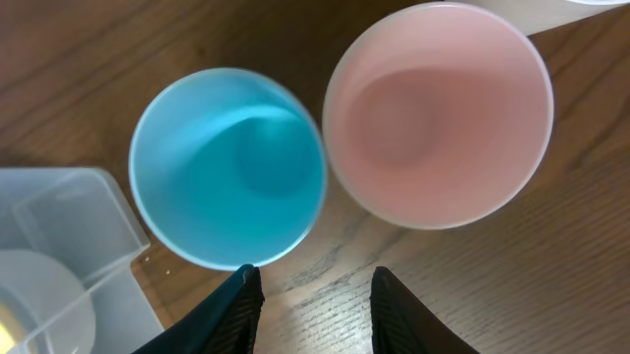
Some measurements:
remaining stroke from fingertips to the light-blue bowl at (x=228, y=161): 11 cm
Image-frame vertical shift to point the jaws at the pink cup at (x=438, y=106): Up
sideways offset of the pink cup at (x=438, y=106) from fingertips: Right 7 cm
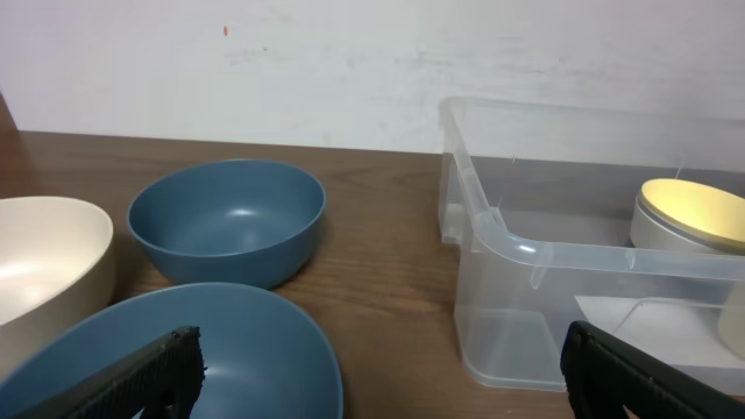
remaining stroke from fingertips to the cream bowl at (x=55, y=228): 21 cm
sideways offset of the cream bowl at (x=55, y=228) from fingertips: Left 28 cm
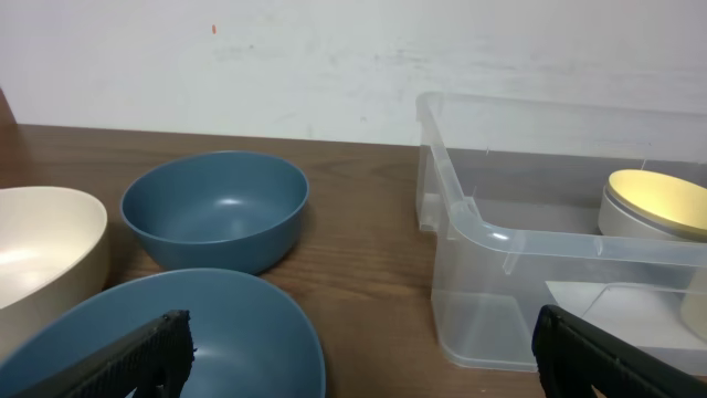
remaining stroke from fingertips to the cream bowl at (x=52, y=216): 21 cm
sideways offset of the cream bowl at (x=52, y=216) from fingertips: Left 28 cm
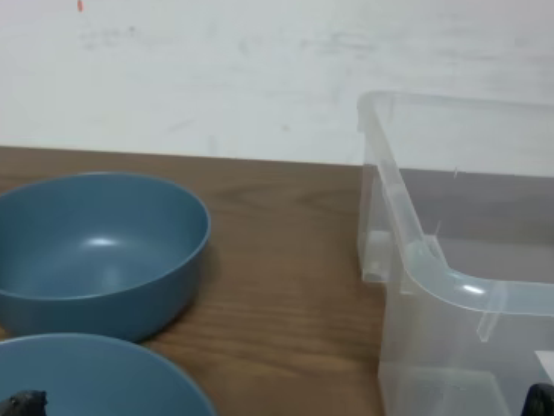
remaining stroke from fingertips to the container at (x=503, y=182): 35 cm
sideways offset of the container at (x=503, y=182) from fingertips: Right 20 cm
